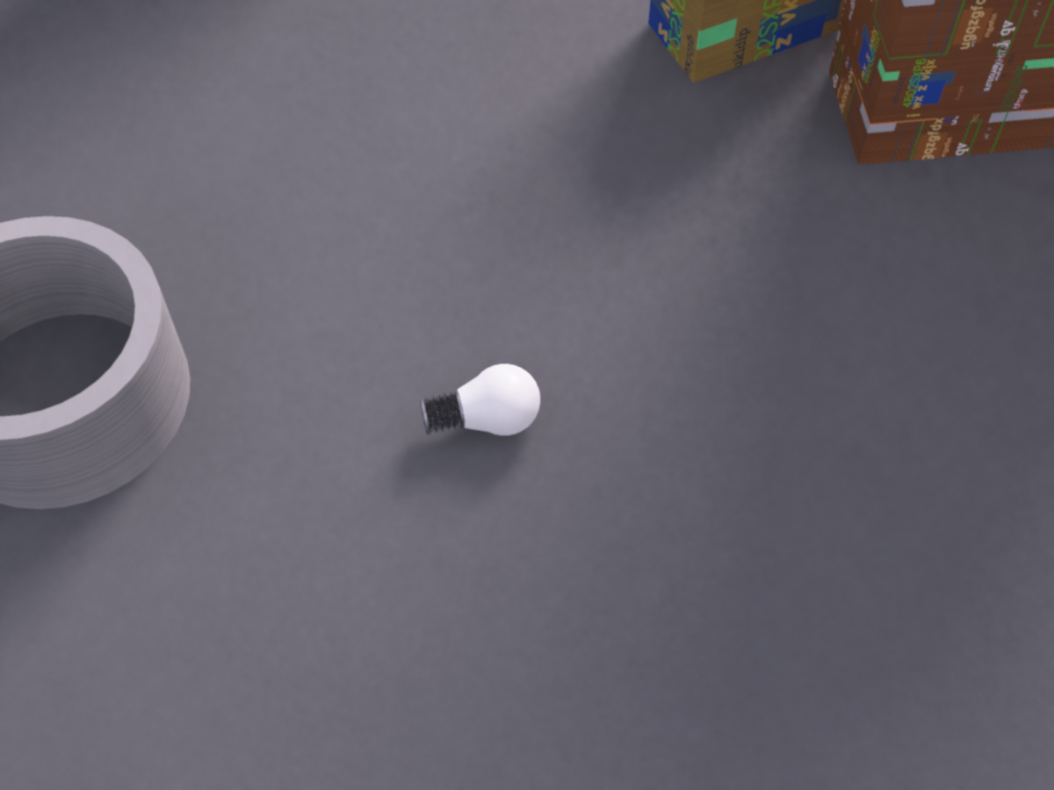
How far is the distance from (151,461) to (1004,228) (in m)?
0.34

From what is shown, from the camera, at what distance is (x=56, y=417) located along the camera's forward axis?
1.494 ft

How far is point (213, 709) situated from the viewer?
451mm

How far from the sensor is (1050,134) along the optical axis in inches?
22.55

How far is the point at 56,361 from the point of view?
0.53 m

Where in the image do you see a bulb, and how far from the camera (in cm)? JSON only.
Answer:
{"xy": [487, 403], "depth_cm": 48.9}

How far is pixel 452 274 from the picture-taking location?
0.55 metres

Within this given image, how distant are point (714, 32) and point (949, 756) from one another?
1.002 ft

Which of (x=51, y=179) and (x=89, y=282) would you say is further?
(x=51, y=179)

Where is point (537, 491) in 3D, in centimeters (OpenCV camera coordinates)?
(0.4, 3.4, 49.4)

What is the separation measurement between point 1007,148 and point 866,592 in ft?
0.71

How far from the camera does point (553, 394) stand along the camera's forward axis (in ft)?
1.69

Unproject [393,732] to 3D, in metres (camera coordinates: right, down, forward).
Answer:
(-0.043, 0.109, 0.447)

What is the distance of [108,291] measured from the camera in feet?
1.70

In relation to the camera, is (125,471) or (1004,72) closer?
(125,471)

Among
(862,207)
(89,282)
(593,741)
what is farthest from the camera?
(862,207)

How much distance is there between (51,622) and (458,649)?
5.42 inches

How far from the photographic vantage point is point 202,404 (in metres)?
0.52
